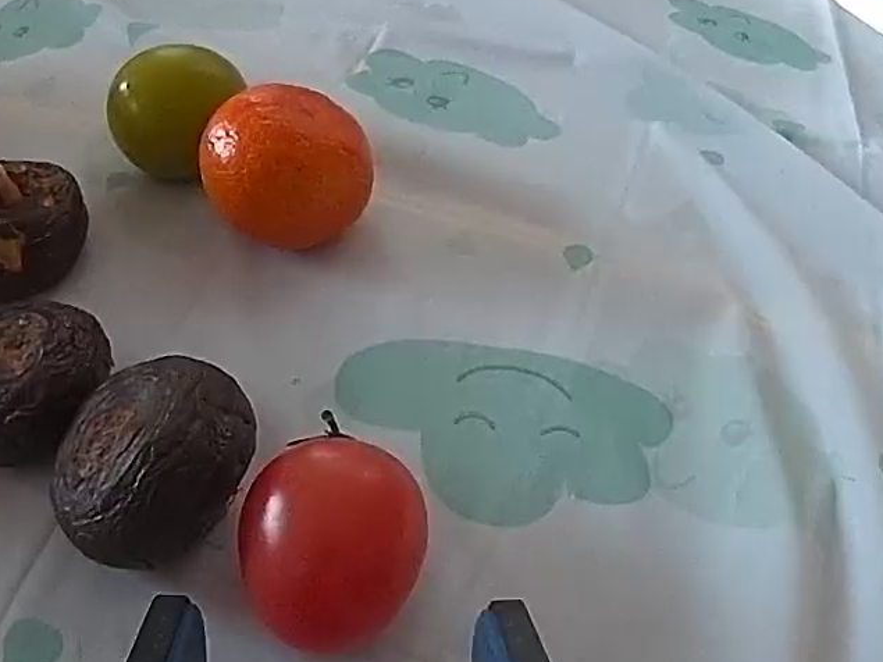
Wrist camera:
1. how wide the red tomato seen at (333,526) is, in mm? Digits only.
30
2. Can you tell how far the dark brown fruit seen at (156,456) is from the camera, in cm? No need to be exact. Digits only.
13
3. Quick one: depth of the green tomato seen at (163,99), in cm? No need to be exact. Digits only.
20
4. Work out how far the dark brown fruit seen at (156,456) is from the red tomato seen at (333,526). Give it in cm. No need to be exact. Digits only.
3
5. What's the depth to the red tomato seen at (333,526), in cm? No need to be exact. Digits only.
13
